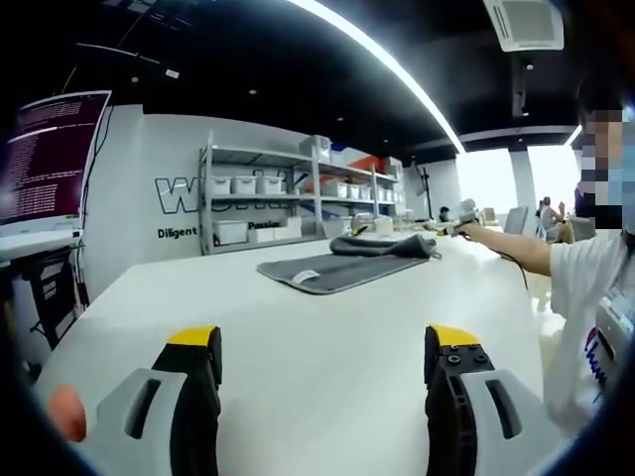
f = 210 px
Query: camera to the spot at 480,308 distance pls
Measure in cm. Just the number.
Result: 20
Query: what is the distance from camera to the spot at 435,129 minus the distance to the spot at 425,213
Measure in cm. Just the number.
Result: -166
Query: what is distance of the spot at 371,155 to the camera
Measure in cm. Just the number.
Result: 525
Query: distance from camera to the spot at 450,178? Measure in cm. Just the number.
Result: 515
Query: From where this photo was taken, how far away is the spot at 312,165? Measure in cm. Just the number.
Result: 316
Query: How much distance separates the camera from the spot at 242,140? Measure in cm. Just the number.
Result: 281
